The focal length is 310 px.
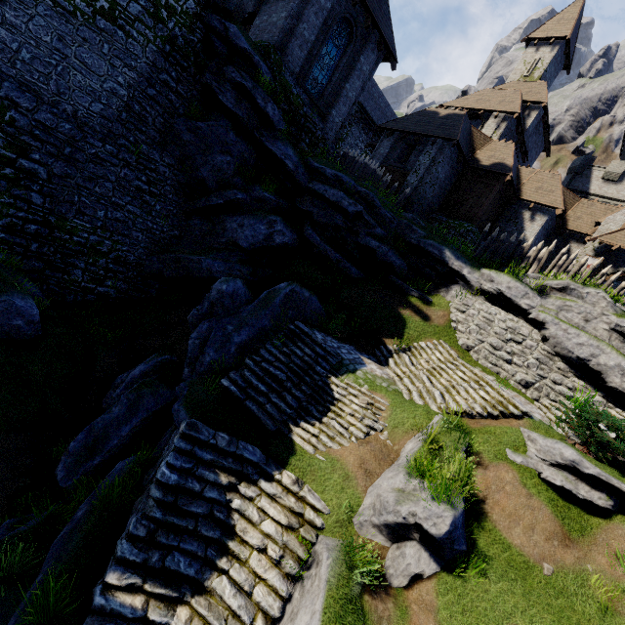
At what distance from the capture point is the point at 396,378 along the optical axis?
12.2 meters

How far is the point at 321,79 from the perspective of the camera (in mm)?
16453

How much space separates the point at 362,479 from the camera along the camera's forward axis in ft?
25.7

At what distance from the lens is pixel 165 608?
18.3ft

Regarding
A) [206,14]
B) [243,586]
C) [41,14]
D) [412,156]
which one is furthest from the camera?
[412,156]

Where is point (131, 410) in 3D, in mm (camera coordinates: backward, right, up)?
(-10016, -5806, -3146)

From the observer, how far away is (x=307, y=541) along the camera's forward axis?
6750mm

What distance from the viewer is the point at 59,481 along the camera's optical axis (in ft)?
28.8

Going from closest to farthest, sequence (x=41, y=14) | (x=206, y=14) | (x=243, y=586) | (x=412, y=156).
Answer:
1. (x=243, y=586)
2. (x=41, y=14)
3. (x=206, y=14)
4. (x=412, y=156)

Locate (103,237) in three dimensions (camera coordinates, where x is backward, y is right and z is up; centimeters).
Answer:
(-1324, -888, 317)

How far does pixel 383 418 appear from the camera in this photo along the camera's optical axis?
9578 mm

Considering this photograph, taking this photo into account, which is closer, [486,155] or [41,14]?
[41,14]

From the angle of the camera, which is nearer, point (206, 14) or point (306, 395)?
point (306, 395)

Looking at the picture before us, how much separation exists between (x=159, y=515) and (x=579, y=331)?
15708mm

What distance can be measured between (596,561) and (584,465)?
1890 mm

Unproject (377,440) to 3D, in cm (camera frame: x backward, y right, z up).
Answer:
(-900, 187, -370)

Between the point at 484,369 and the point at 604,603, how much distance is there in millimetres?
8942

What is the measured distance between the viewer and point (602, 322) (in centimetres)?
1296

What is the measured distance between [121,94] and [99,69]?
887mm

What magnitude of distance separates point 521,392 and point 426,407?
6753 millimetres

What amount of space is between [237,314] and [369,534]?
7.78 meters

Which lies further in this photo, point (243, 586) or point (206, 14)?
point (206, 14)

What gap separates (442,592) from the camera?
636 cm
